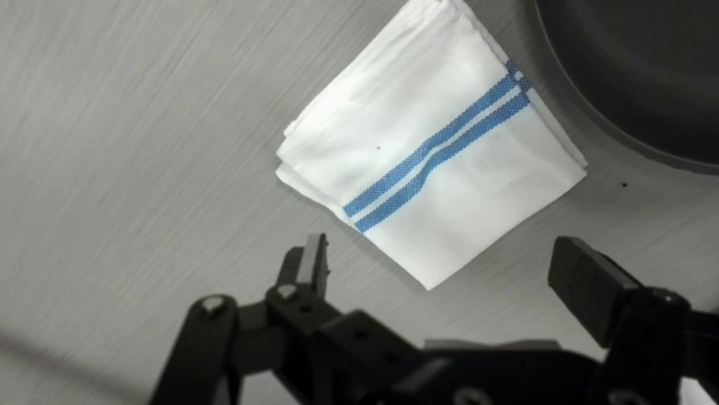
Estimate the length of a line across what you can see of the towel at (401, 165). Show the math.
Real size ≈ 15.6 cm
Edge pixels: (338, 217), (518, 71)
Apparent size = √((518 − 338)² + (217 − 71)²) = 232 px
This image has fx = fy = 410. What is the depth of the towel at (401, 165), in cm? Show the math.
Distance from the camera = focal length × real size / apparent size = 410 × 15.6 / 232 = 27.6 cm
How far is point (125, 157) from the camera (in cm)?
29.6
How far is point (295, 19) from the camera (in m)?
0.247
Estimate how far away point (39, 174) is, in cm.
30.5
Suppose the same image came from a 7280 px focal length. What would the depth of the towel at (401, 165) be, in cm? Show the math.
Distance from the camera = focal length × real size / apparent size = 7280 × 15.6 / 232 = 489.5 cm
